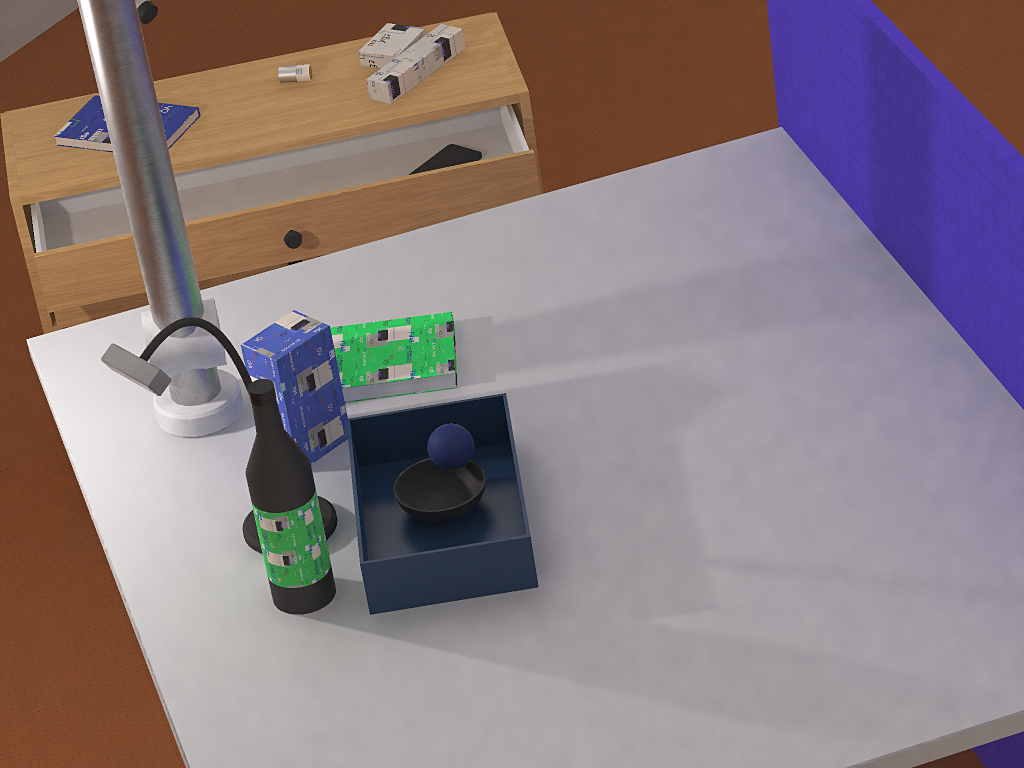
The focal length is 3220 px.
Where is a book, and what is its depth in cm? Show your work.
Pixel: (396, 357)
Edges: (338, 365), (455, 349)
Size in the image = sqrt((455 - 338)**2 + (365 - 349)**2) = 118 px
True size ~ 15.3 cm
Depth = focal length * true size / size in the image = 3220 * 15.3 / 118 = 417.5 cm
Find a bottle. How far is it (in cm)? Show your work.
Pixel: (287, 511)
Edges: (252, 502), (315, 489)
Size in the image = sqrt((315 - 252)**2 + (502 - 489)**2) = 64 px
True size ~ 7.3 cm
Depth = focal length * true size / size in the image = 3220 * 7.3 / 64 = 367.3 cm
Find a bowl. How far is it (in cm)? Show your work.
Pixel: (439, 490)
Edges: (393, 488), (483, 492)
Size in the image = sqrt((483 - 393)**2 + (492 - 488)**2) = 90 px
True size ~ 10.9 cm
Depth = focal length * true size / size in the image = 3220 * 10.9 / 90 = 390.0 cm
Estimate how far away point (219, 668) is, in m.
3.72
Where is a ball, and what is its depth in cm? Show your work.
Pixel: (450, 447)
Edges: (428, 447), (473, 447)
Size in the image = 473 - 428 = 45 px
True size ~ 5.4 cm
Depth = focal length * true size / size in the image = 3220 * 5.4 / 45 = 386.4 cm
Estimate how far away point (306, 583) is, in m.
3.76
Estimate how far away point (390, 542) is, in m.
3.87
